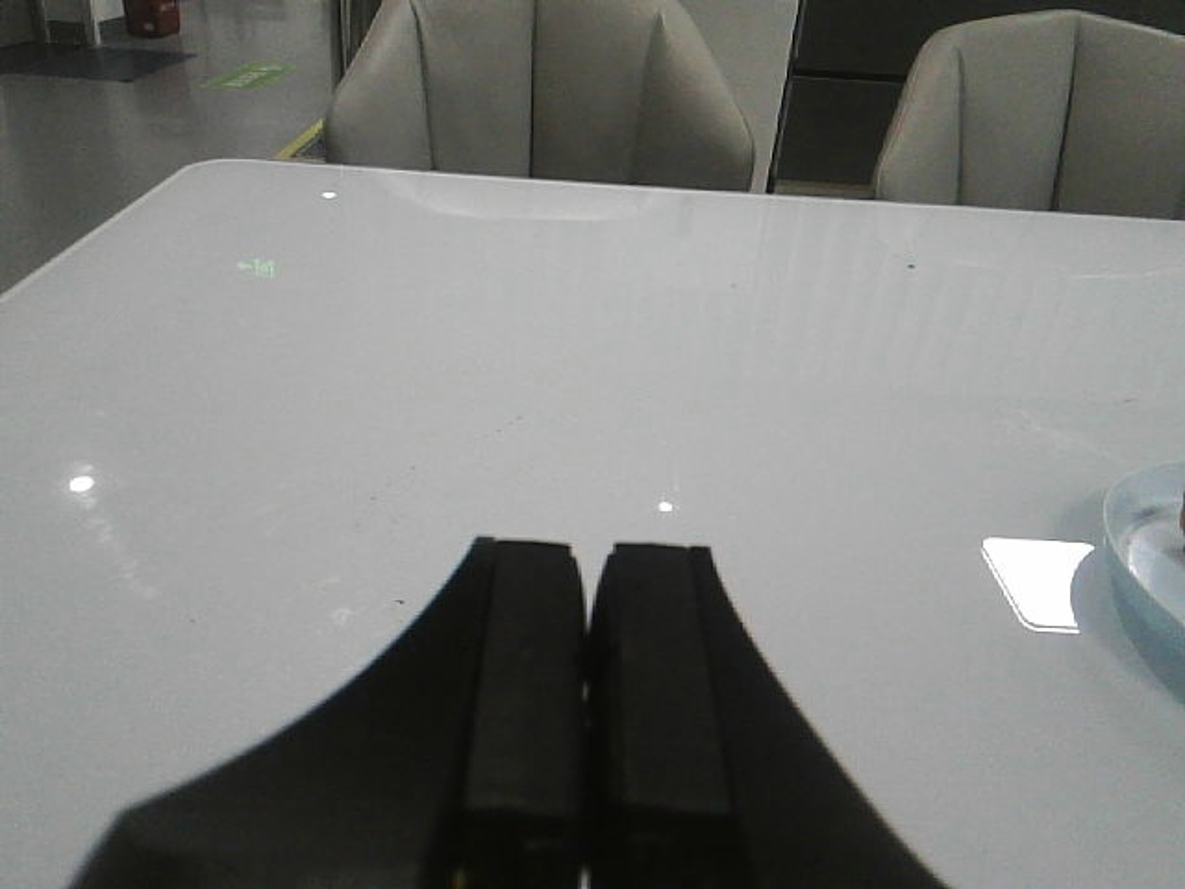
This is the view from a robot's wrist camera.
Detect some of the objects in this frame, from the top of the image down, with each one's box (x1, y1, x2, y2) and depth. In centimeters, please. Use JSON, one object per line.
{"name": "gray upholstered chair", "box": [326, 0, 754, 189], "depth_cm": 108.0}
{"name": "gray upholstered chair", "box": [874, 11, 1185, 219], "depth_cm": 102.5}
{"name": "light blue bowl", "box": [1104, 463, 1185, 657], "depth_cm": 41.7}

